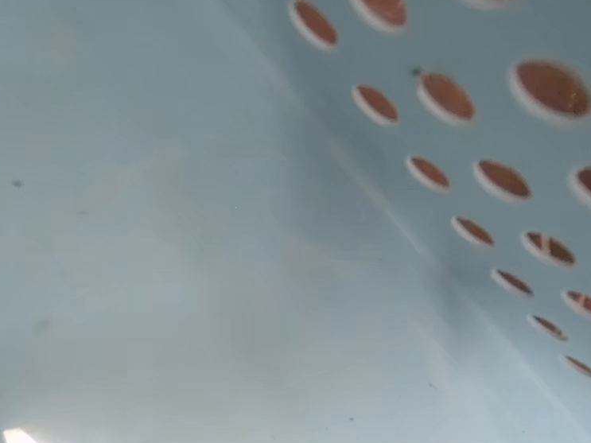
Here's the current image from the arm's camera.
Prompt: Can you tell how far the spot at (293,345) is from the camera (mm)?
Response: 114 mm

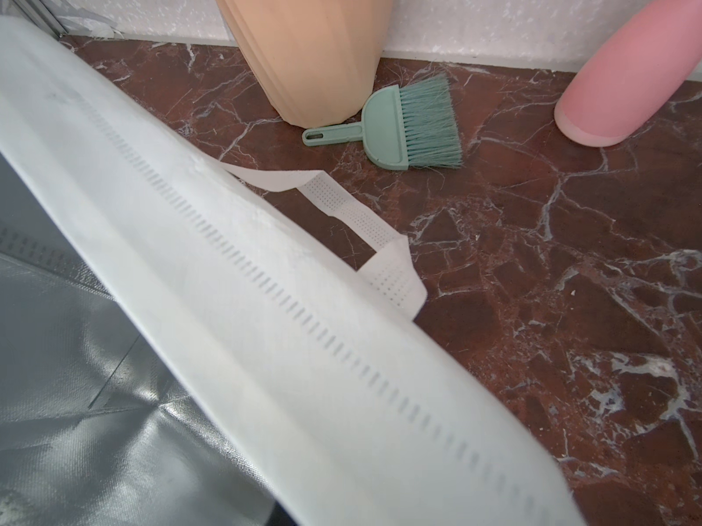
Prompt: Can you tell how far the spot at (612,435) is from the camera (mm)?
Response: 287 mm

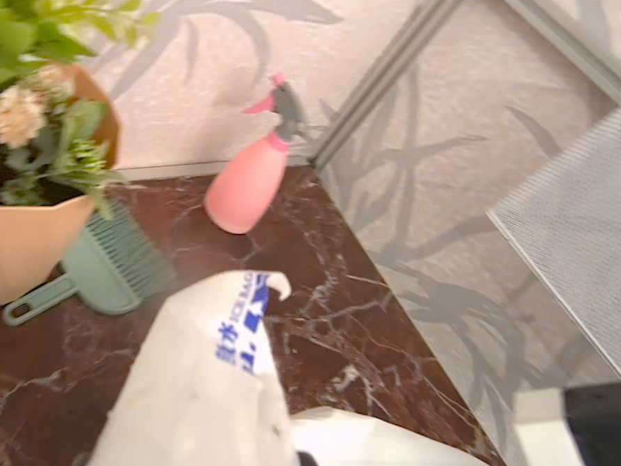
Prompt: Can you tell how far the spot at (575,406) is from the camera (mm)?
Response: 245 mm

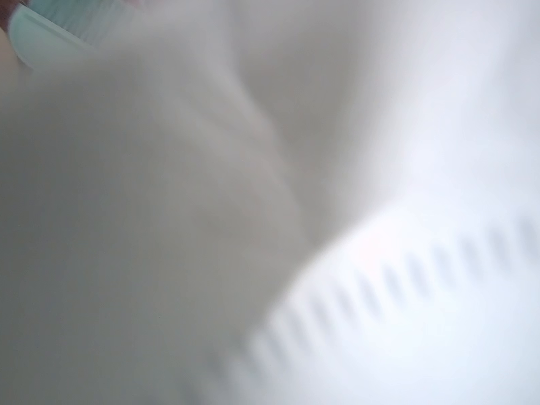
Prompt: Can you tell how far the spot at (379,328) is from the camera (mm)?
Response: 183 mm

